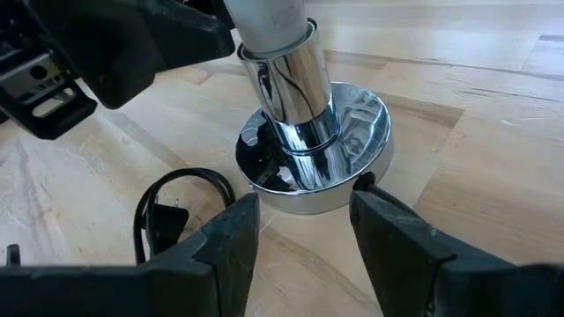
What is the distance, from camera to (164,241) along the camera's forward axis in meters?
0.161

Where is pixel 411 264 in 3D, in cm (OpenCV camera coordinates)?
(3.2, 2.6, 6.9)

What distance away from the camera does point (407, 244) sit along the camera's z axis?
71 mm

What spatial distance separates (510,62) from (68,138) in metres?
0.422

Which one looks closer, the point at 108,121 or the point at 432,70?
the point at 432,70

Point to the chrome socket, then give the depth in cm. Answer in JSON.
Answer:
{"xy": [304, 132], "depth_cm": 14.5}

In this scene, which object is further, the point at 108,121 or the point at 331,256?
the point at 108,121

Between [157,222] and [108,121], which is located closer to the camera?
[157,222]

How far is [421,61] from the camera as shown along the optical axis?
22.0 centimetres

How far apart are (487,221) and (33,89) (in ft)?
0.725

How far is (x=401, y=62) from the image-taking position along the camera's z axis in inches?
8.94

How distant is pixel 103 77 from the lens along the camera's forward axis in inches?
5.35

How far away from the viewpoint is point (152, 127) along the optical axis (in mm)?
284

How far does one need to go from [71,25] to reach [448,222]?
0.187 m

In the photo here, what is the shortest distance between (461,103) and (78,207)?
0.293 metres

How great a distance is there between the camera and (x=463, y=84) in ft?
0.624

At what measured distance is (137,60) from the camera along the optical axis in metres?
0.129

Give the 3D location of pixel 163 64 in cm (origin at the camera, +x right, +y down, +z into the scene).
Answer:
(-5.3, -4.2, 12.9)
